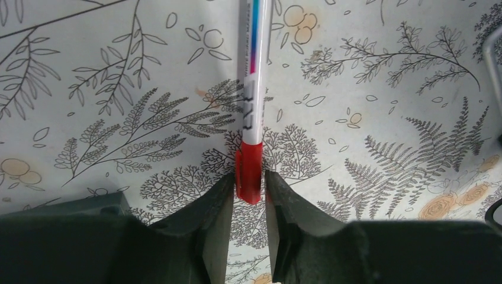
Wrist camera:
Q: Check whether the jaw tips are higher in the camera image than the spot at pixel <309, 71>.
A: no
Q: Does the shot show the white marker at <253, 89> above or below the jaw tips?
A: above
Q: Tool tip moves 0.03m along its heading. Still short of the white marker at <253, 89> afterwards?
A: no
